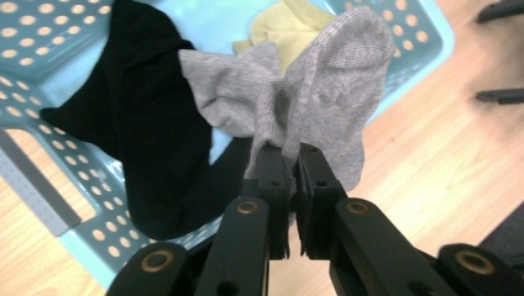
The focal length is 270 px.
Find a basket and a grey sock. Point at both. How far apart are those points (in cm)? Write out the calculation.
Basket: pixel (53, 30), depth ≈ 21.1 cm
Grey sock: pixel (228, 78), depth ≈ 21.2 cm
Offset across the image ≈ 14.3 cm
Depth offset = 21.2 - 21.1 = 0.1 cm
Total distance = √(offset across the image² + depth offset²) = √(14.3² + 0.1²) = 14.3 cm
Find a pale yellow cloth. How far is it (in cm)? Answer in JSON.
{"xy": [288, 25], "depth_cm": 25.8}
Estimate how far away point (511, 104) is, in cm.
27.0
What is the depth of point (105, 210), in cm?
20.3
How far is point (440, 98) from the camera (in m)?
0.286
